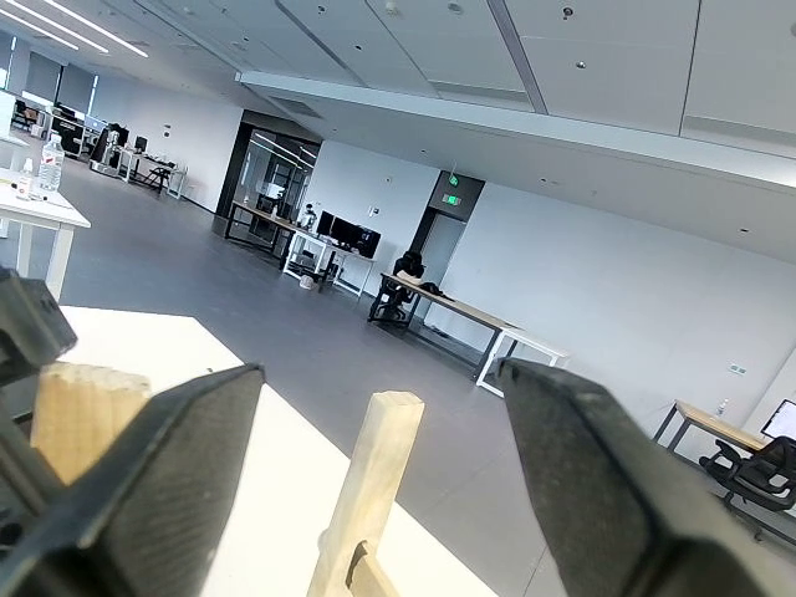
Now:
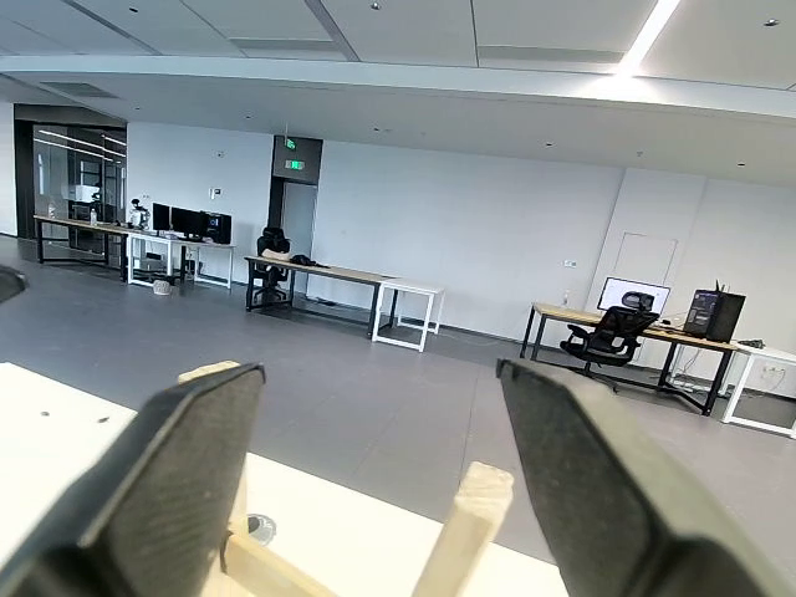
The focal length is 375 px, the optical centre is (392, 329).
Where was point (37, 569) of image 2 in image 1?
on the gripper
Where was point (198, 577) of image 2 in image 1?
on the gripper
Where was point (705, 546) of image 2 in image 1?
on the gripper
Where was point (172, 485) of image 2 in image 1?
on the gripper
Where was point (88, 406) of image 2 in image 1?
hidden
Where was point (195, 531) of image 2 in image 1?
on the gripper
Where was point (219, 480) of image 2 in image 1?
on the gripper
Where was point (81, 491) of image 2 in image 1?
on the gripper
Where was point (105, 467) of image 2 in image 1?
on the gripper
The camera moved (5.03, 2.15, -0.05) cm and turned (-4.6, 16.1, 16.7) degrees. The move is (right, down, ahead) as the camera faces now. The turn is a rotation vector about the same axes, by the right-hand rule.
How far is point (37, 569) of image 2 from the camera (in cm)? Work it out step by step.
Match in image 1: it moves with the camera, so can't triangulate
Depth ≈ 4.5 cm
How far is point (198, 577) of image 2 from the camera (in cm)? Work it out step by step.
Match in image 1: it moves with the camera, so can't triangulate
Depth ≈ 7.0 cm
